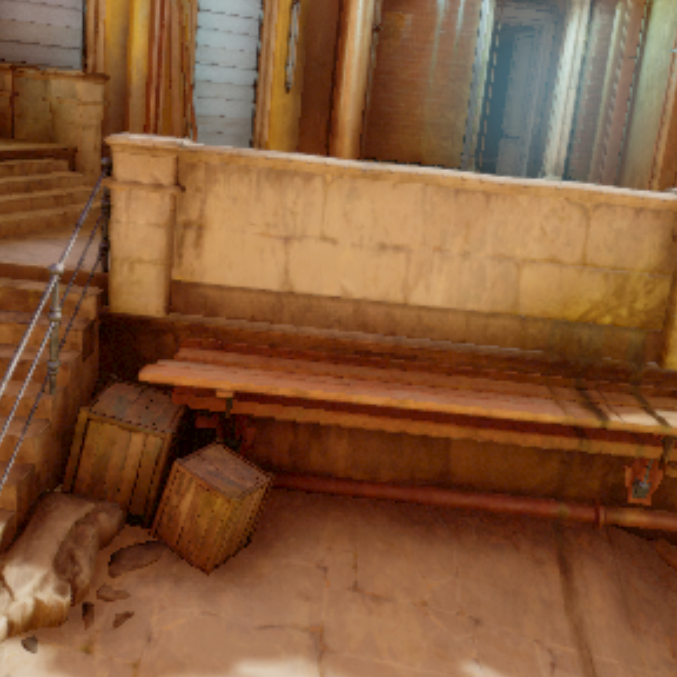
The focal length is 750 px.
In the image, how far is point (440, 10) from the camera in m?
12.4

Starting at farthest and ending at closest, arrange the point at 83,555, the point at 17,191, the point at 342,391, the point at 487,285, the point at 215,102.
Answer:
the point at 215,102
the point at 17,191
the point at 487,285
the point at 342,391
the point at 83,555

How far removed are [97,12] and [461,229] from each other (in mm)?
7245

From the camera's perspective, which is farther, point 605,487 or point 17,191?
point 17,191

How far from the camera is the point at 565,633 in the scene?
613cm

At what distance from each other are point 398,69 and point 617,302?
7.78 metres

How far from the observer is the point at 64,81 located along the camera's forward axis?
9.44 metres

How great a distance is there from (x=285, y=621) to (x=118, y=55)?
8.52 m

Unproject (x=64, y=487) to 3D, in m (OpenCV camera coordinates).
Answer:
(-2.09, 1.11, 5.93)

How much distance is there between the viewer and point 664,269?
631cm

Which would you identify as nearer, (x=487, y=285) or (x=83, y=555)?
(x=83, y=555)

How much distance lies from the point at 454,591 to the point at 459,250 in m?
2.70

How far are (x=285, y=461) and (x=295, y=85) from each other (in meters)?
8.02

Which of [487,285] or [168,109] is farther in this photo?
[168,109]

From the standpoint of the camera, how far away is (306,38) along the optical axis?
493 inches

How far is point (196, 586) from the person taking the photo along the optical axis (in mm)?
5531

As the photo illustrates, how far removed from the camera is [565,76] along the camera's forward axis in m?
12.9

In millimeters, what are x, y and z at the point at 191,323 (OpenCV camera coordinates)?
(-1249, -158, 6423)

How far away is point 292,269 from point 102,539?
253 centimetres

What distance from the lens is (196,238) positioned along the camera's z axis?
6.34 meters

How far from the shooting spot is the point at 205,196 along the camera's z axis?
6222 mm

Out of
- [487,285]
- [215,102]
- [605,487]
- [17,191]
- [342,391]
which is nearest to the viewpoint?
[342,391]

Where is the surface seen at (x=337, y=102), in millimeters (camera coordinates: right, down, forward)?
(-21, -4011, 12281)
